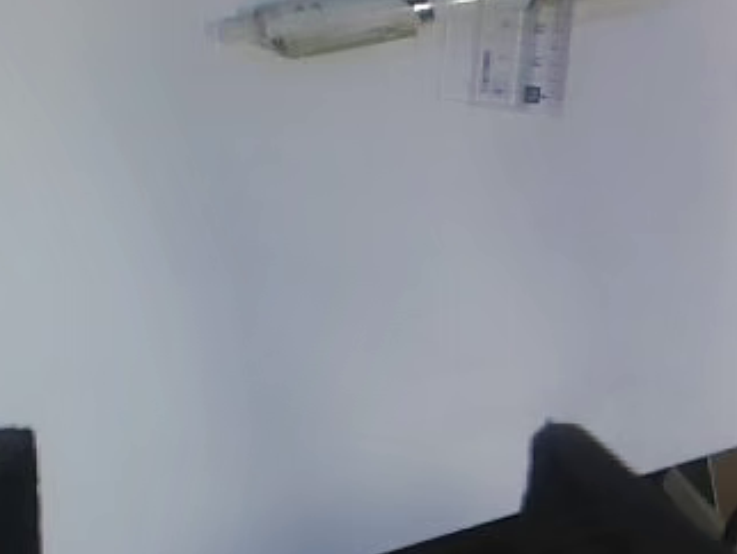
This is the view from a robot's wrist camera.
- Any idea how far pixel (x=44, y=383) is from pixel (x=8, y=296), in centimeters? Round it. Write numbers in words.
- three centimetres
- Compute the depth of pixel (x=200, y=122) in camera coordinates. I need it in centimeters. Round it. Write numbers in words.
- thirty-three centimetres
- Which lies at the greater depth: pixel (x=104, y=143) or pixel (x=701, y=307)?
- pixel (x=701, y=307)
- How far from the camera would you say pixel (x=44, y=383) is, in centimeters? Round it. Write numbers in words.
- thirty-two centimetres
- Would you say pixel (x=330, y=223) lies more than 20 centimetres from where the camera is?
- yes
